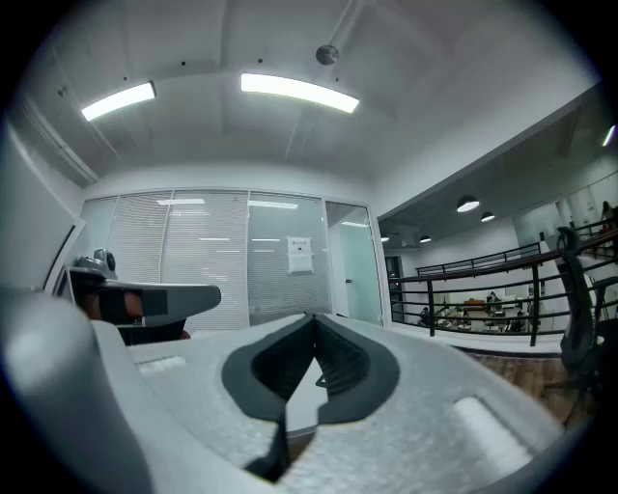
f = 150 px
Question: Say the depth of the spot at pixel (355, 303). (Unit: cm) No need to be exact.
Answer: Approximately 285 centimeters.

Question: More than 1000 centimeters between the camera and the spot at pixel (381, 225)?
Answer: No.

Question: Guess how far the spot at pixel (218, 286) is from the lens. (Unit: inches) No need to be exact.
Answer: Approximately 60 inches.

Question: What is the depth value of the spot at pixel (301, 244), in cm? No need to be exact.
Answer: Approximately 200 centimeters.

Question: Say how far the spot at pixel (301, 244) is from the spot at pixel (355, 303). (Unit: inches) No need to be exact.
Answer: Approximately 72 inches.

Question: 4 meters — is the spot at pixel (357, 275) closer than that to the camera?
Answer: Yes.

